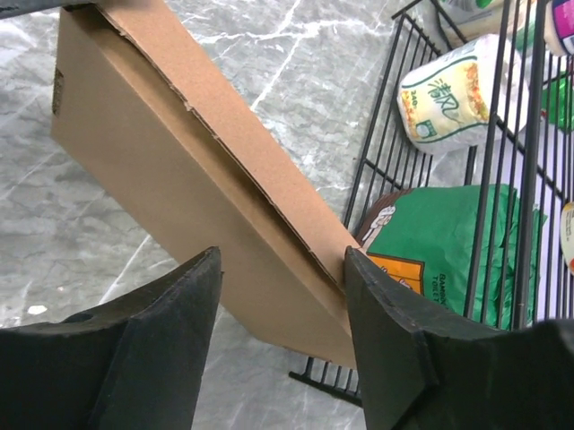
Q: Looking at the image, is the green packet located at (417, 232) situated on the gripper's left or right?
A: right
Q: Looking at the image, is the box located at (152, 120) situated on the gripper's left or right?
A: left
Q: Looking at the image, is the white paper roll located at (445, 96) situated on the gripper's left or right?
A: right
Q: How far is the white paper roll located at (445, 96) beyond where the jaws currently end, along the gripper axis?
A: 227 mm
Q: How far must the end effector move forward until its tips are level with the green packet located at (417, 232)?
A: 80 mm
